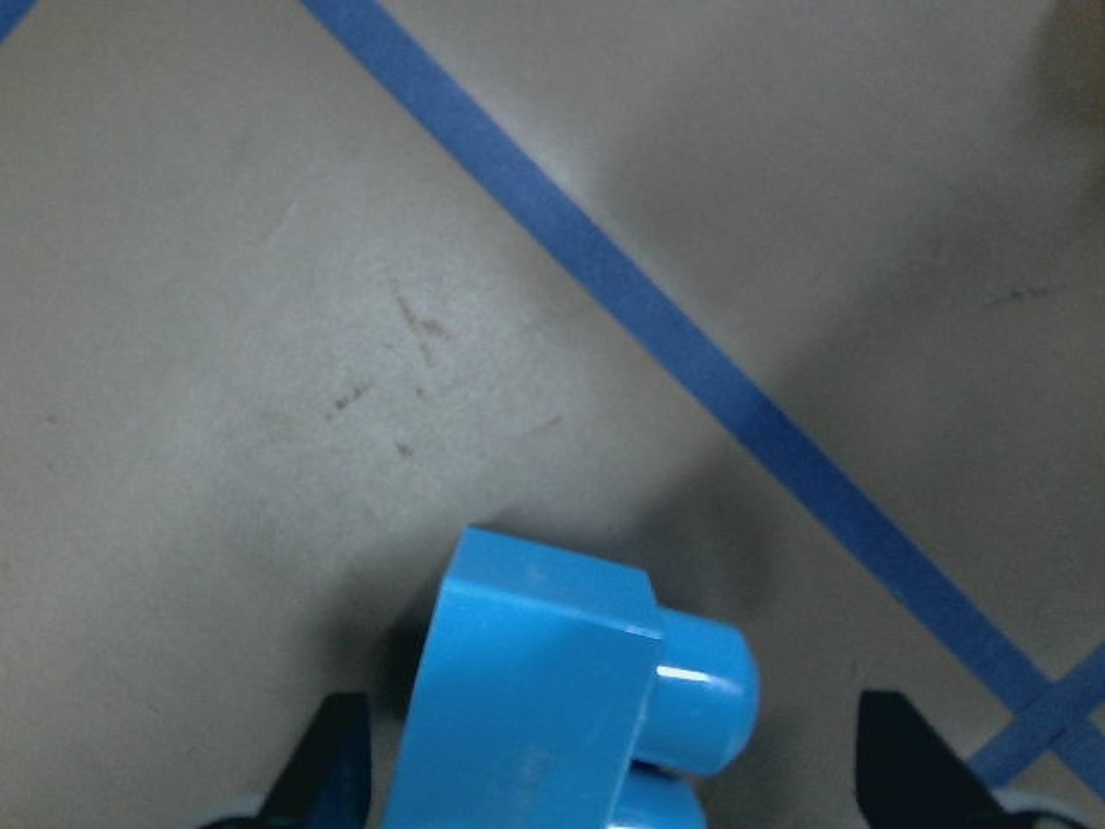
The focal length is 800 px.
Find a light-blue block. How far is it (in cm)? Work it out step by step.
Pixel: (558, 677)
Endpoints: (418, 675), (734, 754)
Span in the image = √((734 − 418)² + (754 − 675)²) = 326 px
Real span ≈ 5.6 cm
Distance from the camera = focal length × real span ÷ span in the image = 800 × 5.6 ÷ 326 = 13.7 cm
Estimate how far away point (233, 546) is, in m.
0.16
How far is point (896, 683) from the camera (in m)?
0.16
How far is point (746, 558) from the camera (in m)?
0.16
